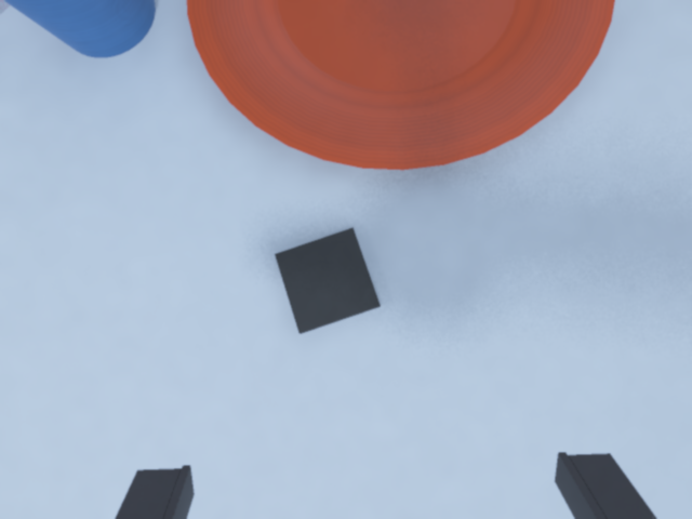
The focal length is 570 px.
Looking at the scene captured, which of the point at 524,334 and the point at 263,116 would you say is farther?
the point at 263,116

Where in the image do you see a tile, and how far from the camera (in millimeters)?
[327,280], 317 millimeters

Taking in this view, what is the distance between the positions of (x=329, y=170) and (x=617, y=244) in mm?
167

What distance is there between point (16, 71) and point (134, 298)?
175 millimetres

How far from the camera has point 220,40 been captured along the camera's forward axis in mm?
349

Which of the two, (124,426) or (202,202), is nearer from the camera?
(124,426)

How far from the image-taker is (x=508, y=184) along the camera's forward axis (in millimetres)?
328

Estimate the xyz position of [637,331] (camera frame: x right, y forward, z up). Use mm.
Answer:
(155, 304, -38)

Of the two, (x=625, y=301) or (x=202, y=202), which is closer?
(x=625, y=301)

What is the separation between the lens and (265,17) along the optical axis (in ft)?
1.173

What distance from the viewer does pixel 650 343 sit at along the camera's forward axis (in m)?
0.303

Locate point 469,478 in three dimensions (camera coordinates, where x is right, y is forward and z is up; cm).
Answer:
(6.3, 29.4, -11.2)

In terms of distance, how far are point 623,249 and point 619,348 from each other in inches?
2.15

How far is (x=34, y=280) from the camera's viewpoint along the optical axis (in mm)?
336

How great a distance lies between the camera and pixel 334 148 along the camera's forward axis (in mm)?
326

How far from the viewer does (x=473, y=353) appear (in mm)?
308

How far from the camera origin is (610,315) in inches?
12.10

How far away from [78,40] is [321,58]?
0.145 metres
